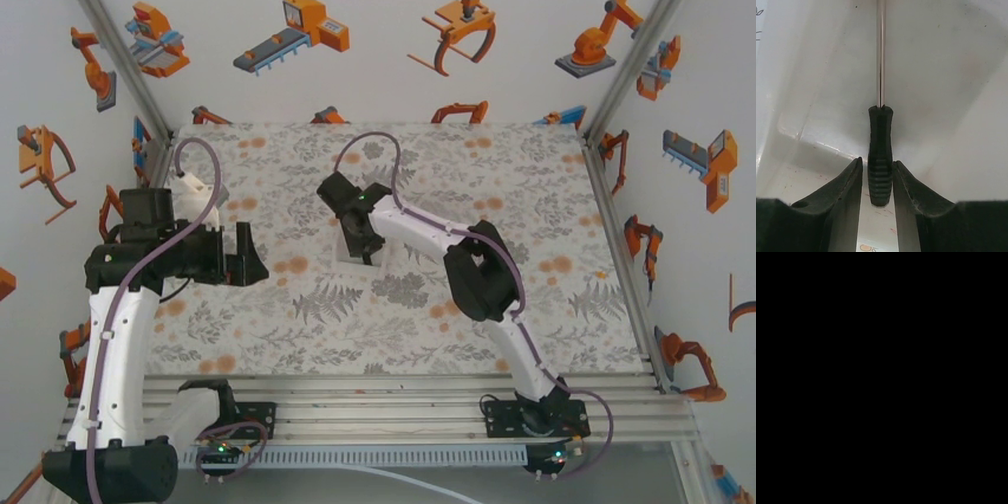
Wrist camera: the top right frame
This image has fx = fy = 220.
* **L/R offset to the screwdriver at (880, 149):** 0.002 m right
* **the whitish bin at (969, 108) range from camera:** 0.153 m
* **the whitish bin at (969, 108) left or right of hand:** Right
